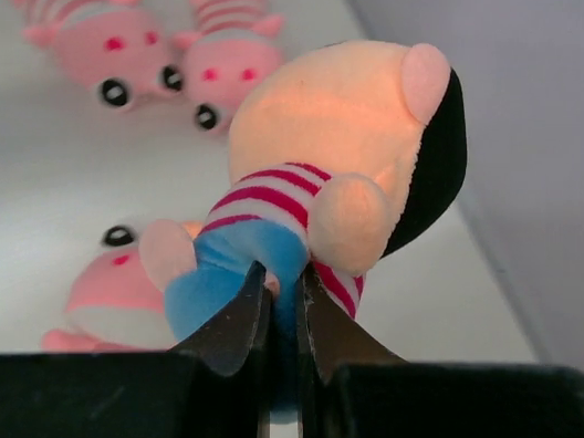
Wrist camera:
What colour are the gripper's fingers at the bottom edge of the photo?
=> The gripper's fingers are black.
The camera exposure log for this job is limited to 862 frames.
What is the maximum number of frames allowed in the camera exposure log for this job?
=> The camera exposure log is limited to 862 frames.
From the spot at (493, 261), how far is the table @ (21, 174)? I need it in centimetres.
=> Just about 56.5 cm.
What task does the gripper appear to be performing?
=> Picking up a plush doll
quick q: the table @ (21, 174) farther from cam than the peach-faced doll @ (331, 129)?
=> Yes
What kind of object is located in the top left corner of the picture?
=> It is a pink plush toy.
